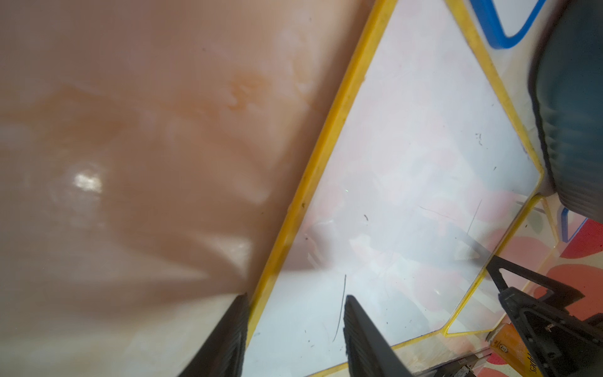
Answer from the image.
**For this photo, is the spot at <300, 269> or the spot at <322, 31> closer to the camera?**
the spot at <322, 31>

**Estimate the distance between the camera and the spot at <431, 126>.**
around 114 millimetres

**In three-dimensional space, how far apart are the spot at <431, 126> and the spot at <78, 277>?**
around 163 millimetres

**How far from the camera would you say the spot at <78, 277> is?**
around 71 millimetres

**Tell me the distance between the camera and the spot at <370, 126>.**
around 96 millimetres

